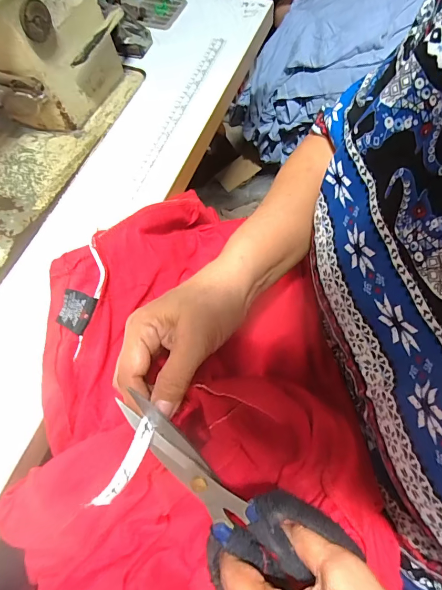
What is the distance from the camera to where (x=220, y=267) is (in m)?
0.274

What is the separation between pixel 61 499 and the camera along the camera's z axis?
0.296 metres

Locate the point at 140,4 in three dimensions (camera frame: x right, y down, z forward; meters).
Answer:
(-0.132, -0.478, 0.574)

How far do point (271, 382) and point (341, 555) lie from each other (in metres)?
0.108

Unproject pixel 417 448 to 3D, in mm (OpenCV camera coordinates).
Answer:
(113, 87, 216)

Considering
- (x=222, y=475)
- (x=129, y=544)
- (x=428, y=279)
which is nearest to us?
(x=428, y=279)

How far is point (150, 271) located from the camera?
0.374m

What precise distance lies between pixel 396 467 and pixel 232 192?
97.9 centimetres

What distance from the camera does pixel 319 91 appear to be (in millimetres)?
743

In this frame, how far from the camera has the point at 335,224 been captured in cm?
27.7

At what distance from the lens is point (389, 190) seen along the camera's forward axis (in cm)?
23.5

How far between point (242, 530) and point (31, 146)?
0.480 meters

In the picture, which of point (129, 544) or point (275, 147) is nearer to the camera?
point (129, 544)

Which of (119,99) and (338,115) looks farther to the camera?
(119,99)

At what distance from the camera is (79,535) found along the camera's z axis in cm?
29.3

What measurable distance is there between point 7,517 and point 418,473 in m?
0.307

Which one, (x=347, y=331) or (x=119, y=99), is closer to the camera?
(x=347, y=331)

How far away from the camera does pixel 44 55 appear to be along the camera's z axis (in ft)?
1.280

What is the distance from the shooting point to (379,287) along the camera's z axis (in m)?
0.247

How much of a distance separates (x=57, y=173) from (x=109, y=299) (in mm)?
206

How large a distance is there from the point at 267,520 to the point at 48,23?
19.25 inches

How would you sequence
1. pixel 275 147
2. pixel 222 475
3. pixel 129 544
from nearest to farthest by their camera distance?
pixel 129 544, pixel 222 475, pixel 275 147

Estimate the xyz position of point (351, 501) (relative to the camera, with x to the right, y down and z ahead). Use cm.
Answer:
(9.3, 14.5, 27.2)
